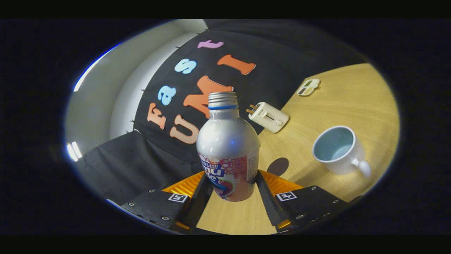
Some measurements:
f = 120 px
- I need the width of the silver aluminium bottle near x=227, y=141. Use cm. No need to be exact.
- 6 cm
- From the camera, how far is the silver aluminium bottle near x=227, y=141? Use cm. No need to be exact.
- 10 cm
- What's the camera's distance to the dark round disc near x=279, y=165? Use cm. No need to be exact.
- 34 cm
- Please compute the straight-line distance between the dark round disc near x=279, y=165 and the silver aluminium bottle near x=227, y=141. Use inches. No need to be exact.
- 13 in
